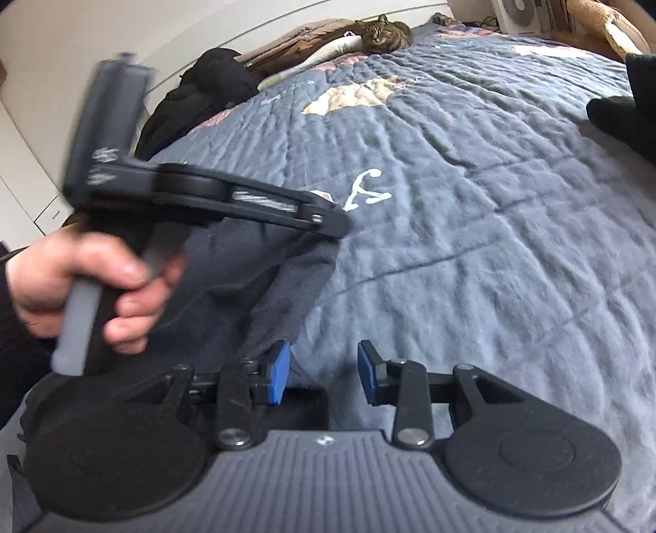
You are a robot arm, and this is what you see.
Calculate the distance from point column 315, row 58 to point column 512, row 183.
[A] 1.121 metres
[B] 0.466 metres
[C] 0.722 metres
[A]
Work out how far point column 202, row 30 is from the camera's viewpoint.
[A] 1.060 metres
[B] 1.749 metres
[A]
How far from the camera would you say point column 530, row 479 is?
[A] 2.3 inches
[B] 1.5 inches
[B]
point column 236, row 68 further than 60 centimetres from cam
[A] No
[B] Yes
[B]
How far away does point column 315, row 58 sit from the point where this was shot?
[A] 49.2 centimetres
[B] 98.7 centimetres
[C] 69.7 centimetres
[B]
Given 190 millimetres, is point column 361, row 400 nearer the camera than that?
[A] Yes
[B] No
[A]
